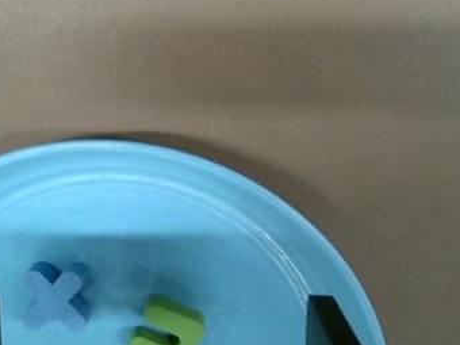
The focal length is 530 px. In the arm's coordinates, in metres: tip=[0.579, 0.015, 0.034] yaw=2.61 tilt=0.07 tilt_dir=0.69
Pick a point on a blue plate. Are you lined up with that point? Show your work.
Blue plate: at (158, 221)
Where the gripper would land: (160, 276)
Error right in the picture ≈ 0.001 m
Error up in the picture ≈ 0.022 m
Picture right, in the arm's axes = (cos(yaw), sin(yaw)) = (cos(2.61), sin(2.61)) = (-0.862, 0.507)
Picture up, in the arm's axes = (-sin(yaw), cos(yaw)) = (-0.507, -0.862)
Move = error right · picture right + error up · picture up = 0.001 · (-0.862, 0.507) + 0.022 · (-0.507, -0.862) = (-0.012, -0.018) m
Target = tip + move = (0.579, 0.015) + (-0.012, -0.018) = (0.567, -0.003) m
Length of the move = √((-0.012)² + (-0.018)²) = 0.022 m
Lined up (within 0.02 m)? 0.022 ≥ 0.02, so no
